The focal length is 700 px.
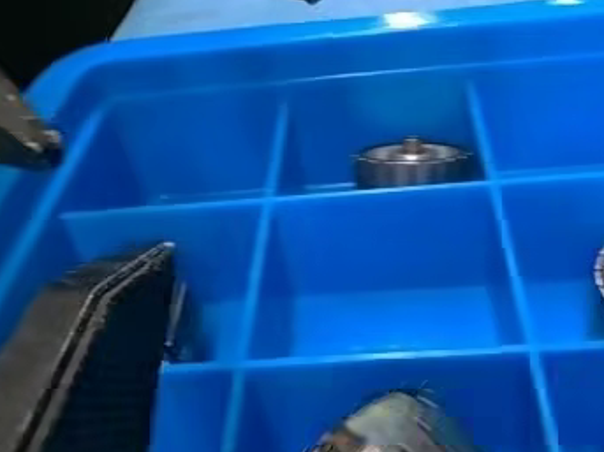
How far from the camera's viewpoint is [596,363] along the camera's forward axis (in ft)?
0.424

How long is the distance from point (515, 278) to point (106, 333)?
96 mm

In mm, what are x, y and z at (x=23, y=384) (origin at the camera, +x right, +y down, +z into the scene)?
(-26, 15, 66)

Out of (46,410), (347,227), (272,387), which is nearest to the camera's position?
(46,410)

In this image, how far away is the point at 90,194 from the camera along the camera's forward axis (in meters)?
0.188

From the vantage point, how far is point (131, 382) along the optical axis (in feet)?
0.270

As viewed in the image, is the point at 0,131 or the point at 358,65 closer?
the point at 0,131

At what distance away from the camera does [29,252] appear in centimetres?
15.8

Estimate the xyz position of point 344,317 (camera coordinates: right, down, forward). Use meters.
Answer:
(0.011, 0.024, 0.181)

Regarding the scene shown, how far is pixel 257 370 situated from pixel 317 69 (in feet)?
0.312

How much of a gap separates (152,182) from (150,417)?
135mm

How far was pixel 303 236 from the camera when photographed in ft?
0.569

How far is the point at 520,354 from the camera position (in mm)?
128

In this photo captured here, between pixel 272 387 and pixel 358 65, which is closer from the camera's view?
pixel 272 387

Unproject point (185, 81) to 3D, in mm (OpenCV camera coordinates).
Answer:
(-33, -41, 197)

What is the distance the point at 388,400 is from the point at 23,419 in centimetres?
7.5

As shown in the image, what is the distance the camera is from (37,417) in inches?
2.49

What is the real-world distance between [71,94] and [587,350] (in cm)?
14.5

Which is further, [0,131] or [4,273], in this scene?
[4,273]

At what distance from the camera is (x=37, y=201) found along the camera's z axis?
0.556ft

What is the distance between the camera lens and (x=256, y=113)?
0.202 meters

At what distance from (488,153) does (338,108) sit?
0.049 meters

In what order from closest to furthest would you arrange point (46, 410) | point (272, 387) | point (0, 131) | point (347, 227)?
1. point (46, 410)
2. point (0, 131)
3. point (272, 387)
4. point (347, 227)
